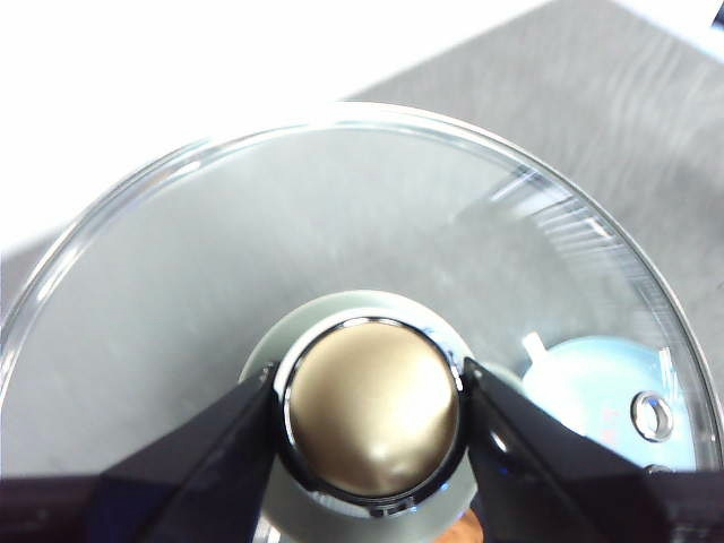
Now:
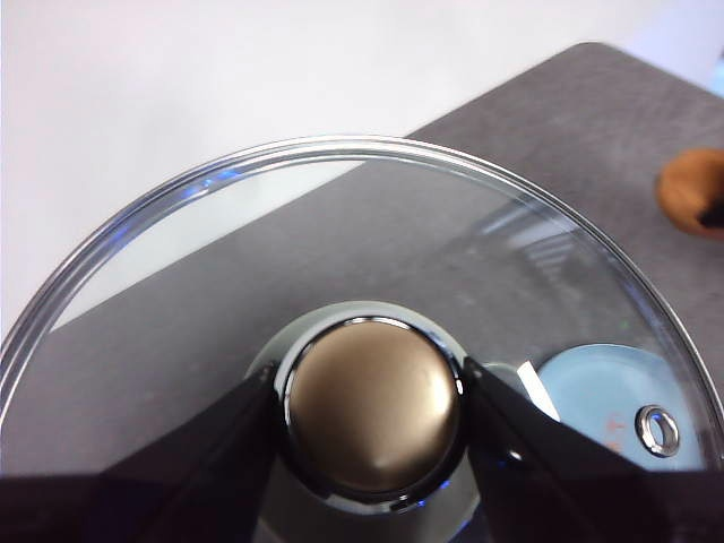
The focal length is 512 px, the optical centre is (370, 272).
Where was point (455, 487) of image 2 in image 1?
moved
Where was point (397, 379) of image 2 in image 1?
moved
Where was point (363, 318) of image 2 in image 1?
moved
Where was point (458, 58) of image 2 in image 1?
out of view
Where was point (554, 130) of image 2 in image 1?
[545, 87]
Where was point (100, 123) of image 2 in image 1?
out of view
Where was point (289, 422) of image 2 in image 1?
moved
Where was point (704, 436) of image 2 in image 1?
moved
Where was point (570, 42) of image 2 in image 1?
out of view
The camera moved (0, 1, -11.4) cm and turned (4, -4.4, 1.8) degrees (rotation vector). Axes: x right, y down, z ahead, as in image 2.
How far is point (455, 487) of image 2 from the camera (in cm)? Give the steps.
Same point in image 1: it moved, so can't triangulate
Depth by eye ~ 12.0 cm
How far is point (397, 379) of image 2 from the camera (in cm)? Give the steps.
Same point in image 1: it moved, so can't triangulate
Depth by eye ~ 10.6 cm
